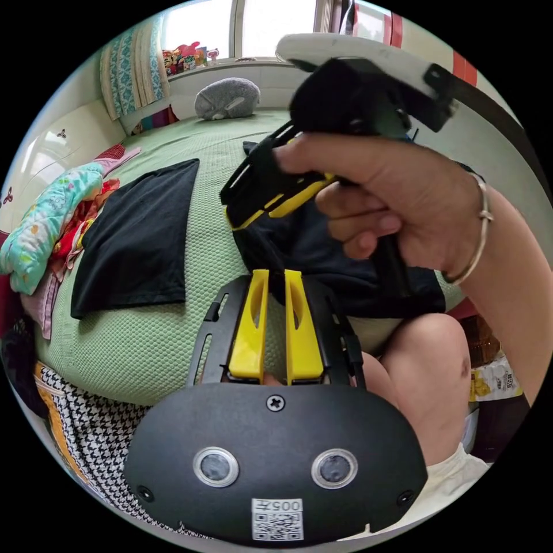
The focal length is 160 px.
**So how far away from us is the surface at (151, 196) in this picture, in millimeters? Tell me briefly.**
267 mm, roughly.

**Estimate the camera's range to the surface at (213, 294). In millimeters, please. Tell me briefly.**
Its depth is about 230 mm.

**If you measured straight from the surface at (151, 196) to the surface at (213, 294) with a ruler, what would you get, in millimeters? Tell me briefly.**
It's about 286 mm.

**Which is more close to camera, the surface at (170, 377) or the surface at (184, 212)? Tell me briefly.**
That would be the surface at (170, 377).

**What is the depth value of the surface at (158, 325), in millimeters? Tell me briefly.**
About 202 mm from the camera.

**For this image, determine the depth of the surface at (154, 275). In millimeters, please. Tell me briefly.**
That's 208 mm.

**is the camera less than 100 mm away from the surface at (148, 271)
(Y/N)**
N

